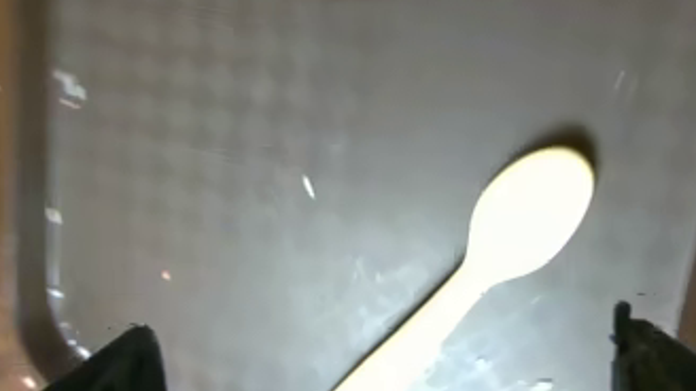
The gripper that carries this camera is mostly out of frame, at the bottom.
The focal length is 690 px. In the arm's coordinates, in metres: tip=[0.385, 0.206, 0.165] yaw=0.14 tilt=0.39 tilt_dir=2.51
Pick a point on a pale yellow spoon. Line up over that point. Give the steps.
Pale yellow spoon: at (531, 209)
Where the gripper would land: (508, 155)
Gap right in the picture ≈ 0.010 m
Gap up in the picture ≈ -0.017 m
Picture right, in the arm's axes = (cos(yaw), sin(yaw)) = (cos(0.14), sin(0.14)) = (0.990, 0.140)
Picture up, in the arm's axes = (-sin(yaw), cos(yaw)) = (-0.140, 0.990)
Move = gap right * picture right + gap up * picture up = 0.010 * (0.990, 0.140) + (-0.017) * (-0.140, 0.990) = (0.012, -0.015) m
Goal = tip + move = (0.385, 0.206) + (0.012, -0.015) = (0.397, 0.191) m
Length of the move = sqrt(0.012^2 + (-0.015)^2) = 0.019 m
Already lined up (within 0.02 m)? 0.019 < 0.02, so yes
